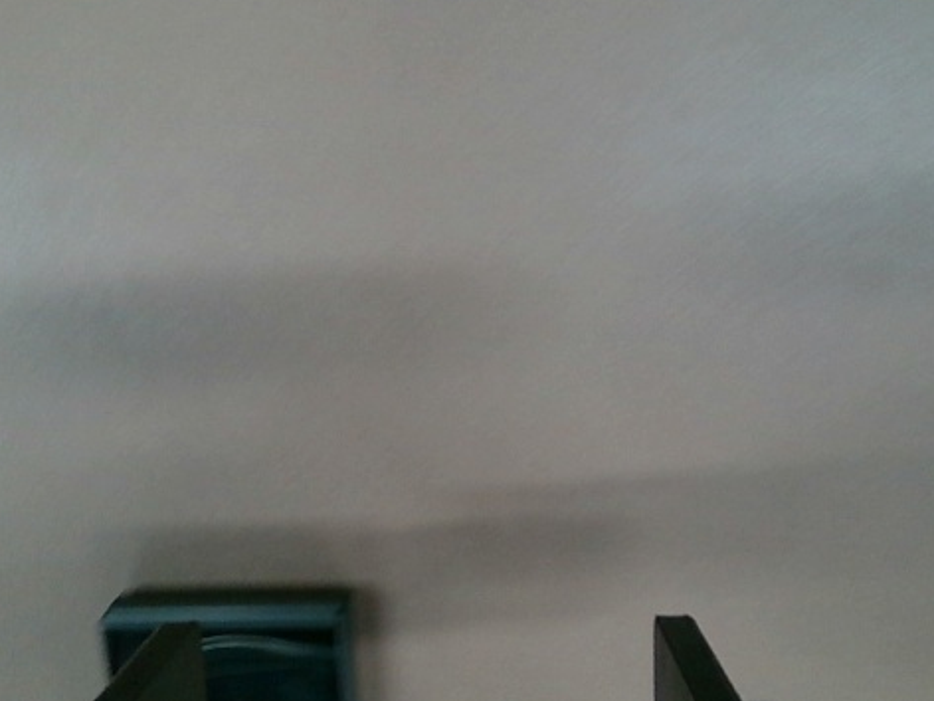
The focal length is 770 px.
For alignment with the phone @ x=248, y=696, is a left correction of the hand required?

Yes

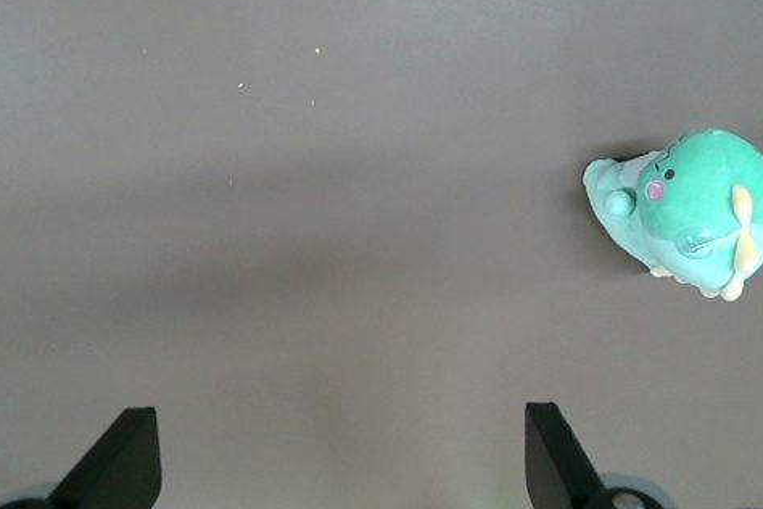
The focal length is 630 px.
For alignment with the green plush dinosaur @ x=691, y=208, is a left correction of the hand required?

No

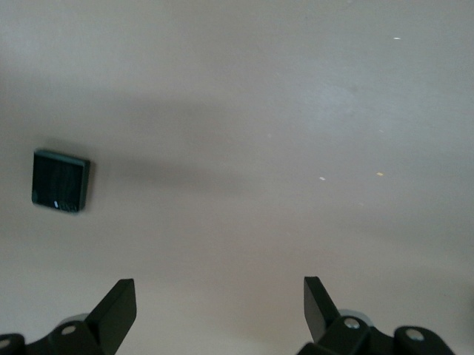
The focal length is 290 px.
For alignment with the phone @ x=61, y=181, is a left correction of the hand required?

Yes

